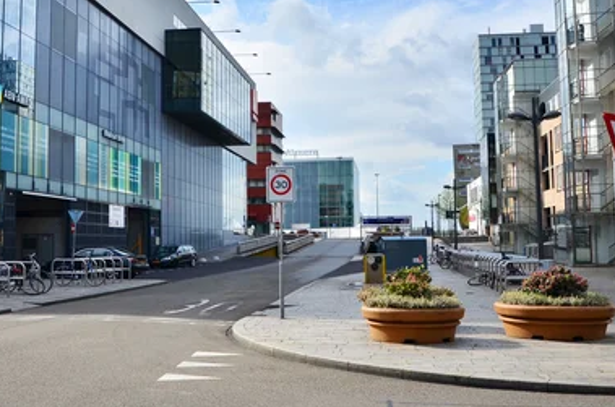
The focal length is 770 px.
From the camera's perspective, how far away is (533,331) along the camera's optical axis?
1333cm

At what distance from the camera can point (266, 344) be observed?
12.6 metres

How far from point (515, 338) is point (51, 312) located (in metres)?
11.9

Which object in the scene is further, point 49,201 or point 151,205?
point 151,205

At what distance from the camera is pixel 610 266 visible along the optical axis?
4177cm

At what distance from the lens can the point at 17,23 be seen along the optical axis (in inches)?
1458

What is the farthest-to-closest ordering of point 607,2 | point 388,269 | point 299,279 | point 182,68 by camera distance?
1. point 182,68
2. point 607,2
3. point 299,279
4. point 388,269

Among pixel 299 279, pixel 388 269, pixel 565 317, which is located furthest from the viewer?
pixel 299 279

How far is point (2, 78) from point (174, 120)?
2912 cm

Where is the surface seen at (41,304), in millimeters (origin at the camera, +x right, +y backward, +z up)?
(-7618, -21780, -2890)

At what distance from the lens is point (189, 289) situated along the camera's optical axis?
28.5 metres

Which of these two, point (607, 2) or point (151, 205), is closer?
point (607, 2)

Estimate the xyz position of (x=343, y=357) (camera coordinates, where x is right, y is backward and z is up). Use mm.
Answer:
(499, -11270, -2200)

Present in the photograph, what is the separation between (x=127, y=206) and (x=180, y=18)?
20.5m

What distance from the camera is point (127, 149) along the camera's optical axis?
52594 mm

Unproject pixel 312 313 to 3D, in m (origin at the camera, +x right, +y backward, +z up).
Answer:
(0.10, -18.17, -2.55)

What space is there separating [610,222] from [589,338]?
1227 inches

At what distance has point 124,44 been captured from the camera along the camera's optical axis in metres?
52.0

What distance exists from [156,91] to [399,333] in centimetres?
4987

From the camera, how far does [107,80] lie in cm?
4893

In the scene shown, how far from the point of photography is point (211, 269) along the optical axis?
151ft

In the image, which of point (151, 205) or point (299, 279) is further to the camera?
point (151, 205)

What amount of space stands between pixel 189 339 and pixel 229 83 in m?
63.6
